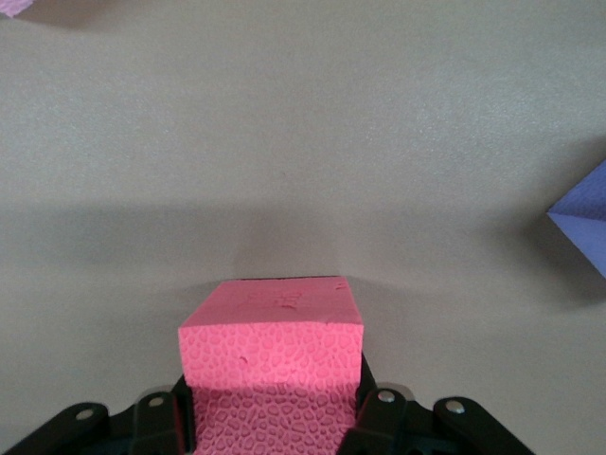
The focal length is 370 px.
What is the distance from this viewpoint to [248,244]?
18.2cm

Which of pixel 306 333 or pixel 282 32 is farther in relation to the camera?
pixel 282 32

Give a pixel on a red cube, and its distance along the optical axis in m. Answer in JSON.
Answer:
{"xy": [272, 327], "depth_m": 0.118}

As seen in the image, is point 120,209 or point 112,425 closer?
point 112,425

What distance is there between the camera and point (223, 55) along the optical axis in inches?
6.68

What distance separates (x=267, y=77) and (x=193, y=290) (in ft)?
0.36

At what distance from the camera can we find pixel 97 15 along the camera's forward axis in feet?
0.55

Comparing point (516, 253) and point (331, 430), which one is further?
point (516, 253)

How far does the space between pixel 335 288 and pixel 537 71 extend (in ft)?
0.45

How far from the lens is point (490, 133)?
0.17 metres

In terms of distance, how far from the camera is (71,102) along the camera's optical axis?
0.571 feet

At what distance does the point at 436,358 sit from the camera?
7.40 inches

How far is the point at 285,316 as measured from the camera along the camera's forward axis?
0.12 m

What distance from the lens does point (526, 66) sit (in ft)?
0.55

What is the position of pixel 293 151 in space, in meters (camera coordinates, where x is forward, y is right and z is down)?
(0.175, -0.006, -0.037)

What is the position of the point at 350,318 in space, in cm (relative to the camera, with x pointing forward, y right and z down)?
(12.3, 1.5, 3.0)

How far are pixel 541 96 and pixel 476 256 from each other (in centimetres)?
8.0

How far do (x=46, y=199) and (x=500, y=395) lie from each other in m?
0.25
